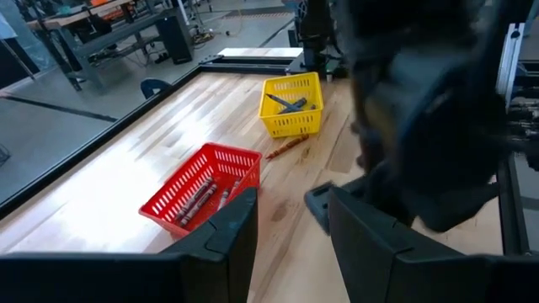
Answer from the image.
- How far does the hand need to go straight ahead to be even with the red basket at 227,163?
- 31.6 cm in the pointing direction.
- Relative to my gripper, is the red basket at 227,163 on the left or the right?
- From what I can see, left.
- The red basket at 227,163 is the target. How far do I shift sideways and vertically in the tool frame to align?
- It's 8.2 cm to the left and 11.1 cm down.
